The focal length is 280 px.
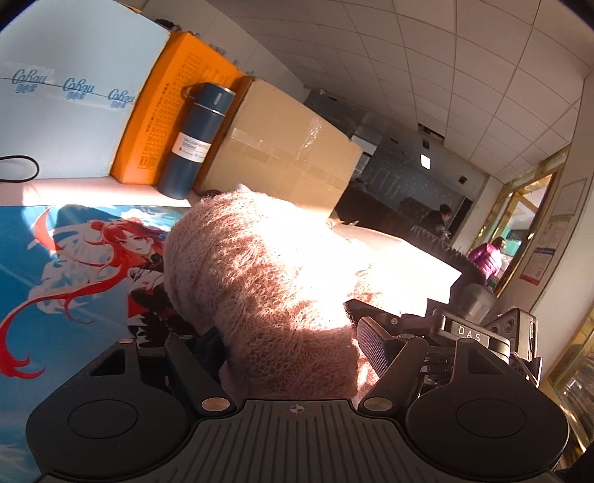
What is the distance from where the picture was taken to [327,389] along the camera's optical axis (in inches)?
4.63

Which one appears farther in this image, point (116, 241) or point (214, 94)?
point (214, 94)

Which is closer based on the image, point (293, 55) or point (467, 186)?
point (293, 55)

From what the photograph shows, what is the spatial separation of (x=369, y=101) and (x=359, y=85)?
58.3 centimetres

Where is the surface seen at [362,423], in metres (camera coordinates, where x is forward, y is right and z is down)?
(0.053, 0.014, 0.038)

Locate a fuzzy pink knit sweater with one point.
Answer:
[267,275]

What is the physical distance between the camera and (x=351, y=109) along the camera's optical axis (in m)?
5.46

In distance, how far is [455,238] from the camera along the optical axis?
461.4cm

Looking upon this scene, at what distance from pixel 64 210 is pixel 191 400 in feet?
1.05

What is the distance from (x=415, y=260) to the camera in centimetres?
61.3

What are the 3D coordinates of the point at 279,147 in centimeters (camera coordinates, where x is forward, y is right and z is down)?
(58.1, -4.2, -24.1)

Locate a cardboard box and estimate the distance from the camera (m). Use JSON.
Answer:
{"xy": [281, 149], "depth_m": 0.589}

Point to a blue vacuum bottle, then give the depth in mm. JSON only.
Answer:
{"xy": [195, 141], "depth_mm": 424}

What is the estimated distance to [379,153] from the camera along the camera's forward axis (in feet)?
18.53

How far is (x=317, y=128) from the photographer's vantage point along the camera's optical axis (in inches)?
24.26

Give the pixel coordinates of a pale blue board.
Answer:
[67,93]

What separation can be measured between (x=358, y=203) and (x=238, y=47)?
3.87 m

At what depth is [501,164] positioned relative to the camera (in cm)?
334.2

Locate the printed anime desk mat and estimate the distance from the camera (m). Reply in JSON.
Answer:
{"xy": [74, 260], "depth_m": 0.191}

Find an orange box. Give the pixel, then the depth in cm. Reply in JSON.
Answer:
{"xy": [163, 111], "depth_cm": 38.4}

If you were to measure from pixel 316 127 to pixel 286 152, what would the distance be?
101mm

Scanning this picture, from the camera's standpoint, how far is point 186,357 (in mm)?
82

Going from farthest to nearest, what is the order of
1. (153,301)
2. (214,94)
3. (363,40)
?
1. (363,40)
2. (214,94)
3. (153,301)
